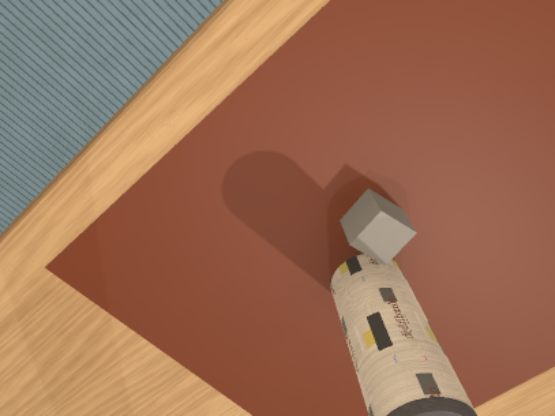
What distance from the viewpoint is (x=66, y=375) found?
40.7cm

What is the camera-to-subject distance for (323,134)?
32.0cm

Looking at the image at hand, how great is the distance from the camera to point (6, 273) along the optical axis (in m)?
0.349

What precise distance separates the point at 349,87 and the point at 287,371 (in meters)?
0.248

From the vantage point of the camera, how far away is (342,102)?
31.0 cm

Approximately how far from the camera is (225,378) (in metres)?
0.424

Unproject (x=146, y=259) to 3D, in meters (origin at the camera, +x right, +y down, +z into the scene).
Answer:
(-0.097, 0.038, 0.355)

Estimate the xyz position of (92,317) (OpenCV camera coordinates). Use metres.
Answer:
(-0.148, 0.087, 0.377)

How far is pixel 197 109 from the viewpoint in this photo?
0.302 m

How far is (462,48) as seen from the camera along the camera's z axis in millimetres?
302

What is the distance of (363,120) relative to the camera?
318mm
